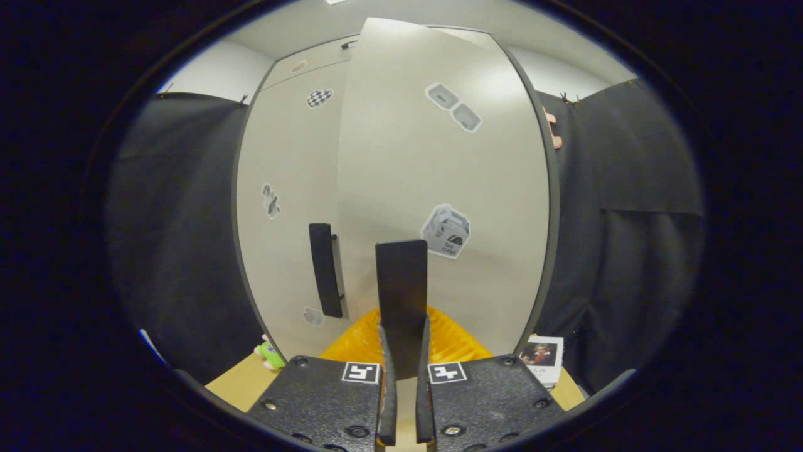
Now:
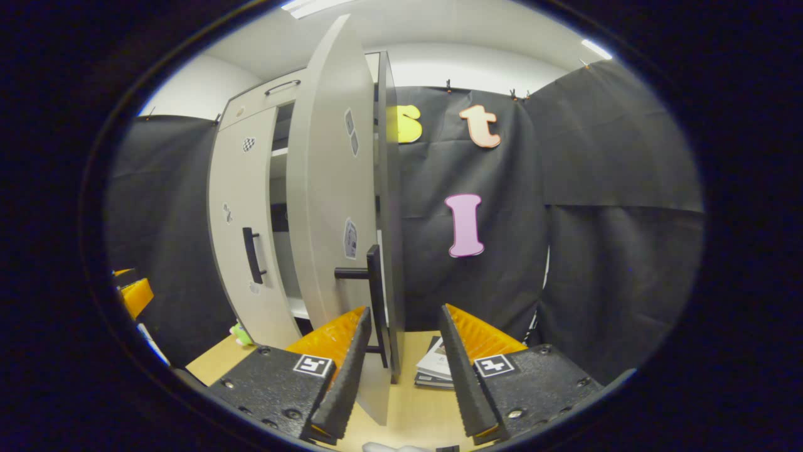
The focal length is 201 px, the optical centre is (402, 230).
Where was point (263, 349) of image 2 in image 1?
on the gripper
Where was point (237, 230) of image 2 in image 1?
[297, 227]
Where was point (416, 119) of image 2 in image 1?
hidden
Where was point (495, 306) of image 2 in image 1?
[551, 311]
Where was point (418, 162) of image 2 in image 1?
hidden
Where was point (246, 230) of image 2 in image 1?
[316, 227]
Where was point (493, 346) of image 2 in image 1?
on the gripper
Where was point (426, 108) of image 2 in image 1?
hidden
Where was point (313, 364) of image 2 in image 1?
on the gripper
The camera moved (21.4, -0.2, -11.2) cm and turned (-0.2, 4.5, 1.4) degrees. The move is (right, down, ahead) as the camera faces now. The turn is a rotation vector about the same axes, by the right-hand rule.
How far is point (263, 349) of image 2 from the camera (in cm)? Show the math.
In image 1: it moves with the camera, so can't triangulate
Estimated depth ≈ 6.1 cm
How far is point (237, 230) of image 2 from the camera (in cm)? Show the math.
In image 1: (297, 227)
Lens distortion: too large to triangulate
Estimated depth ≈ 36.7 cm
